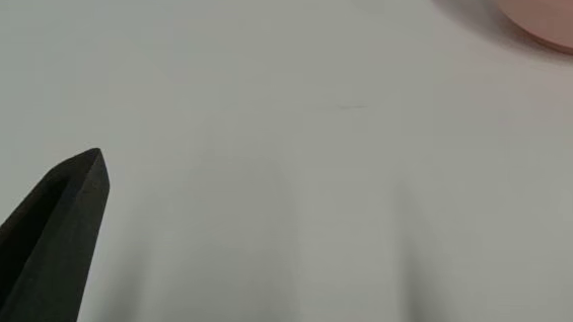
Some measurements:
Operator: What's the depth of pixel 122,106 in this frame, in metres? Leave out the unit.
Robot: 0.326
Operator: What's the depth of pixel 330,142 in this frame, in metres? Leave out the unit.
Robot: 0.303
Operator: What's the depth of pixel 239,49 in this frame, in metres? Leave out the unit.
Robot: 0.374
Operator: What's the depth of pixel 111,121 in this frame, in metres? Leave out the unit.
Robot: 0.317
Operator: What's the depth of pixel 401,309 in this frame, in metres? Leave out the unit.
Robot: 0.227
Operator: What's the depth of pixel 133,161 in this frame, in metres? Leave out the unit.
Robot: 0.292
